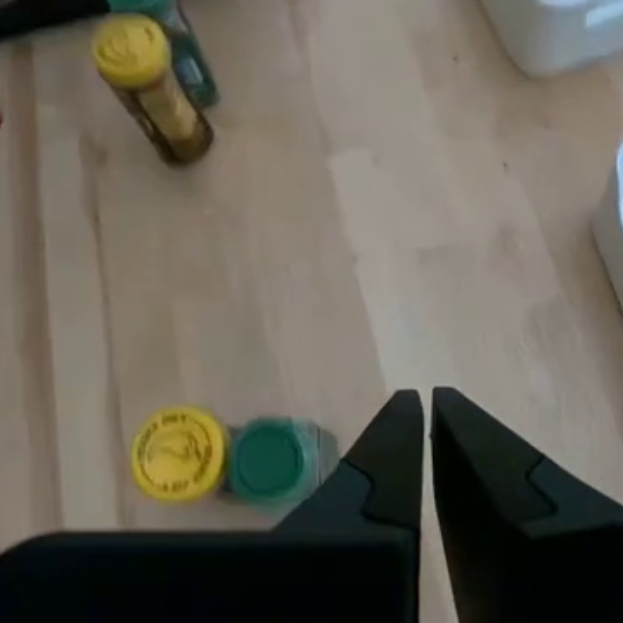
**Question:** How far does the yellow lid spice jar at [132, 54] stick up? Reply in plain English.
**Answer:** The yellow lid spice jar at [132, 54] rises 10.9 cm from the table.

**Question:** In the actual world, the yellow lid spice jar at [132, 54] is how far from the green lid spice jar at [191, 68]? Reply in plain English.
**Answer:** The yellow lid spice jar at [132, 54] and the green lid spice jar at [191, 68] sit about 7.5 cm from each other.

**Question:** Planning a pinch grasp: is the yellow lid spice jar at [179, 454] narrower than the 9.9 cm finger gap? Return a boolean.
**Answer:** True

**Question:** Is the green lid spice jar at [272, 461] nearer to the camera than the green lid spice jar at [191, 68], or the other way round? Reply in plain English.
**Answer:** Looking at the green lid spice jar at [191, 68] and the green lid spice jar at [272, 461], the camera sits closer to the green lid spice jar at [272, 461].

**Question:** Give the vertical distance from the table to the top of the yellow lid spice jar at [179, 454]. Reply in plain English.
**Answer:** Measured up from the table, the highest point of the yellow lid spice jar at [179, 454] is at 10.7 cm.

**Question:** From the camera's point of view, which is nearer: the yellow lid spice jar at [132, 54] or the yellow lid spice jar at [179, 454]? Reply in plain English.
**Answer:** From the camera's viewpoint, the closer of the yellow lid spice jar at [132, 54] and the yellow lid spice jar at [179, 454] is the yellow lid spice jar at [179, 454].

